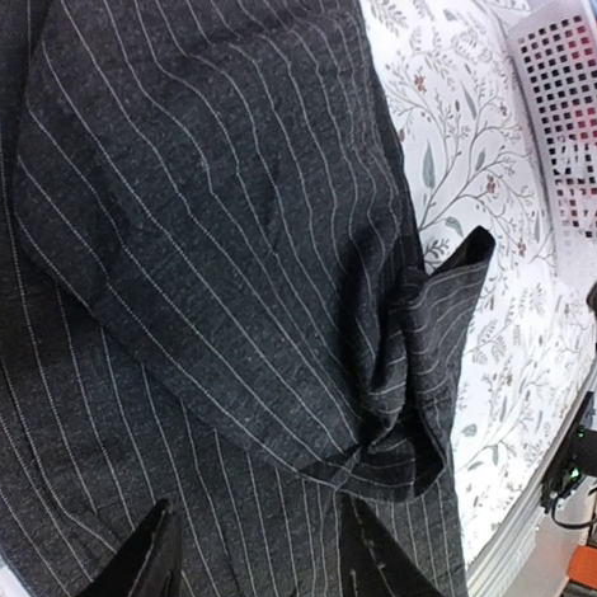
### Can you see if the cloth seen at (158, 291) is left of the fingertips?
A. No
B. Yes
B. Yes

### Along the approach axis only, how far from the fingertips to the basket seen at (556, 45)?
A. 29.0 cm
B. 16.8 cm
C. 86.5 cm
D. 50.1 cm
A. 29.0 cm

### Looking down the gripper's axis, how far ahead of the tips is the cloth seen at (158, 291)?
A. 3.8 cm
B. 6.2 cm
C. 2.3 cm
B. 6.2 cm

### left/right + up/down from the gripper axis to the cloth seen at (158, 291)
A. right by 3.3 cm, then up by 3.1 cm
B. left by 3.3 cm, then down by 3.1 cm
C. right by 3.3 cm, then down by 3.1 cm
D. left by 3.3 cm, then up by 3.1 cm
D. left by 3.3 cm, then up by 3.1 cm

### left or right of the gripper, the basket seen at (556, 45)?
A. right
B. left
A. right

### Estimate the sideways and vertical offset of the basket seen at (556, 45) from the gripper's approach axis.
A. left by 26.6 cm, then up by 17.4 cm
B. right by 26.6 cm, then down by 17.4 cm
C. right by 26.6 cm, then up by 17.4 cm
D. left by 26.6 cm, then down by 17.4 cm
C. right by 26.6 cm, then up by 17.4 cm

